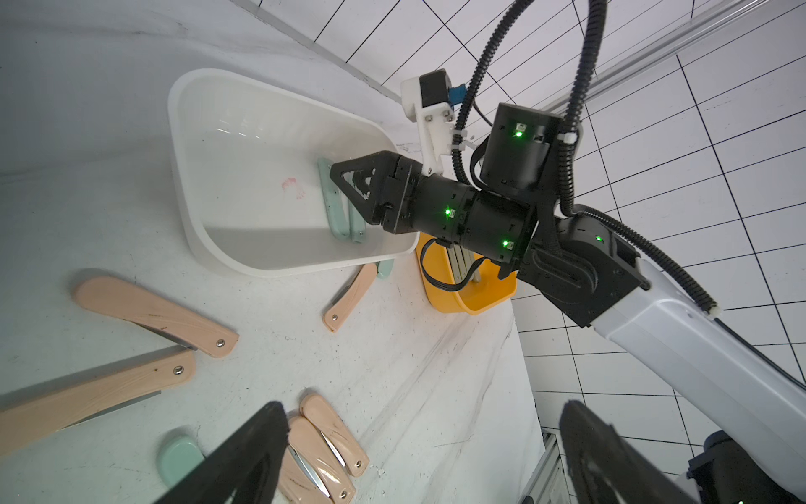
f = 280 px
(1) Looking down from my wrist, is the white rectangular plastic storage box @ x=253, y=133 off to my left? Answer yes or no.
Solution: Yes.
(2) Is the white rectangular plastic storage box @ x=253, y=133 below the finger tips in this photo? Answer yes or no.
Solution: No.
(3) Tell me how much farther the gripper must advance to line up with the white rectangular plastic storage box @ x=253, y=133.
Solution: Approx. 251 millimetres.
